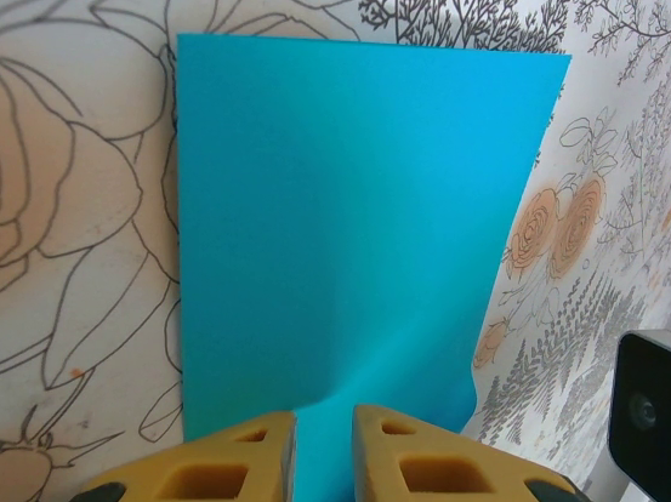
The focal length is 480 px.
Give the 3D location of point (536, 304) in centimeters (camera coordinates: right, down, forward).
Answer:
(7.4, 2.0, 18.0)

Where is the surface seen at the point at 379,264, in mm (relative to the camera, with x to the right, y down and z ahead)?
(8, 3, 93)

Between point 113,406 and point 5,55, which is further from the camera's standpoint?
point 113,406

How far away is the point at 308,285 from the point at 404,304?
0.107ft

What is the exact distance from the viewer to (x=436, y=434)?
0.077 meters

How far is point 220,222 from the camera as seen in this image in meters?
0.063

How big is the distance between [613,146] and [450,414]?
0.110 meters

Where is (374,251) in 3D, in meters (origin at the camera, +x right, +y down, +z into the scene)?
(0.007, 0.000, 0.090)

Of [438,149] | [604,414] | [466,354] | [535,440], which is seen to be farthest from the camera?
[604,414]

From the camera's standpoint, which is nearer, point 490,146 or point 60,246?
point 60,246

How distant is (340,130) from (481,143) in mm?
44

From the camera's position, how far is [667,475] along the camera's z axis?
129mm

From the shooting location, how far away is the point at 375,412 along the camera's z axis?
86 millimetres

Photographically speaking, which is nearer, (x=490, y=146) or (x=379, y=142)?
(x=379, y=142)

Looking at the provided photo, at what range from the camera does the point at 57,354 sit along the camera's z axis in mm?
55

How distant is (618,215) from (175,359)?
0.211m

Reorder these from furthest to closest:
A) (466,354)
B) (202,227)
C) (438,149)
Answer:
(466,354) > (438,149) > (202,227)

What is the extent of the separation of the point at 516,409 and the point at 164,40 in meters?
0.217

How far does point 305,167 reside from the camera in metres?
0.070

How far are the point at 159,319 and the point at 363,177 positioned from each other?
39 mm

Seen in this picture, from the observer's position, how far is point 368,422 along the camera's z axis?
82 mm

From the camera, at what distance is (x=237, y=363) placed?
0.076m

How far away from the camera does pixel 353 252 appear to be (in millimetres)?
85
